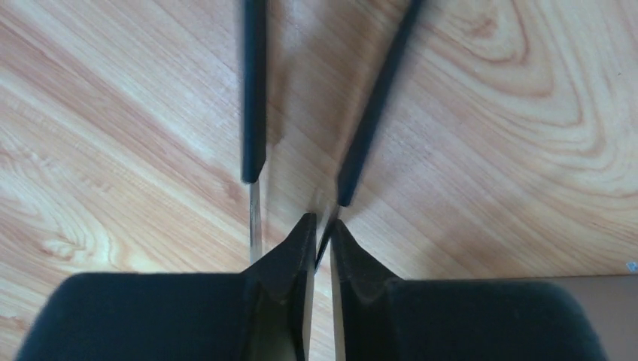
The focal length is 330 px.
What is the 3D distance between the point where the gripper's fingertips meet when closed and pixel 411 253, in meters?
0.047

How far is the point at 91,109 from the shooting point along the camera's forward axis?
12.5 cm

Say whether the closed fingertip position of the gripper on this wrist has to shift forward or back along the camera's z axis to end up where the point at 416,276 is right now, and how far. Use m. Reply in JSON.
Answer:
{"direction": "forward", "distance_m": 0.019}

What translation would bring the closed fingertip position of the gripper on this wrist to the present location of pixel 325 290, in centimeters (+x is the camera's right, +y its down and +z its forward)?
(0.1, 4.0, 2.7)

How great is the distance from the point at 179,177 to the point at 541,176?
155mm

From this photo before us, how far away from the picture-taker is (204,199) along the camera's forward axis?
146 millimetres

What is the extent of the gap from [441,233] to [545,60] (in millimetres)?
81

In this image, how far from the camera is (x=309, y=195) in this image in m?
0.144

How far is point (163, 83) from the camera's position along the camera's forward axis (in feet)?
0.393

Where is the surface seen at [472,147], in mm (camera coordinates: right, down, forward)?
(60, -15, 130)

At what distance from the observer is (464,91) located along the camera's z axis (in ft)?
0.390

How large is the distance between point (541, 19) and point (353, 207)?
9.7 centimetres

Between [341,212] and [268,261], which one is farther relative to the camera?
[341,212]

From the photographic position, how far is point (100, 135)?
0.430 feet

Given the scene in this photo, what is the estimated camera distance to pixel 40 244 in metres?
0.162

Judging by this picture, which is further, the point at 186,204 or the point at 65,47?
the point at 186,204

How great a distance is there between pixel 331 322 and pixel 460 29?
0.161 m

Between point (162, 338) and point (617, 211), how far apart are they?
0.613 ft

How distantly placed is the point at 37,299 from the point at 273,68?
0.194 metres

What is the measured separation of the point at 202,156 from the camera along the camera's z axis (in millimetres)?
135

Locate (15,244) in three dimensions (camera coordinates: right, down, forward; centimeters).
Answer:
(-15.6, 3.0, 16.2)

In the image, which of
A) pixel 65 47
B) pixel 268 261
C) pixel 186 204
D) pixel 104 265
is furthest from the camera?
pixel 104 265

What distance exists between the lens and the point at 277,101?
123 mm

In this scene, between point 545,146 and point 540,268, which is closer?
point 545,146

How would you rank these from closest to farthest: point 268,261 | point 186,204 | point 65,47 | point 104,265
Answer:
point 268,261 → point 65,47 → point 186,204 → point 104,265

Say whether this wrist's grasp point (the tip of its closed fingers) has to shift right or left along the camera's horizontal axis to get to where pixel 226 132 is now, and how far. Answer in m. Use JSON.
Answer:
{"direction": "left", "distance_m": 0.038}

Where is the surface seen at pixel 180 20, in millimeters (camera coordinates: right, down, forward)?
(-49, -55, 109)
